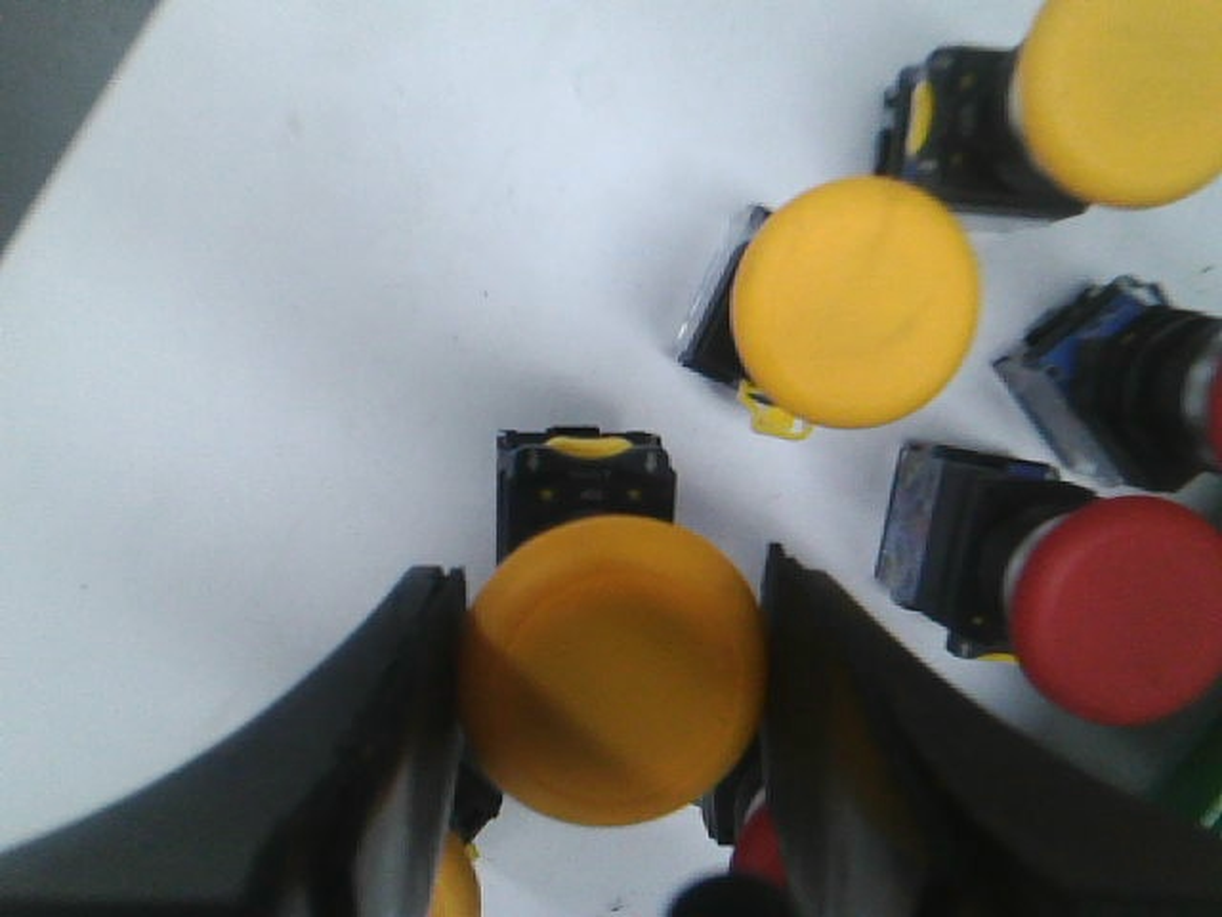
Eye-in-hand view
The yellow button near (854, 310): how wide? Roughly is fine. Don't use digits.
Thirty-eight millimetres

From the camera, how far is the yellow button near (854, 310)? Roughly is fine. Don't use digits.
One hundred forty-four millimetres

